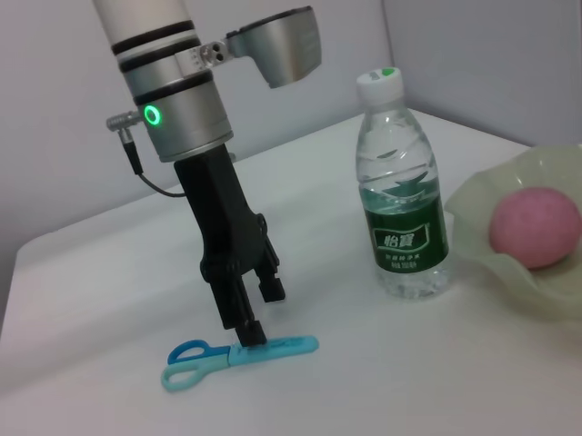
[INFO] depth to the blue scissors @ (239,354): 427 mm
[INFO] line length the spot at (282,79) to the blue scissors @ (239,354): 212 mm
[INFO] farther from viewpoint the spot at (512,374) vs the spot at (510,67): the spot at (510,67)
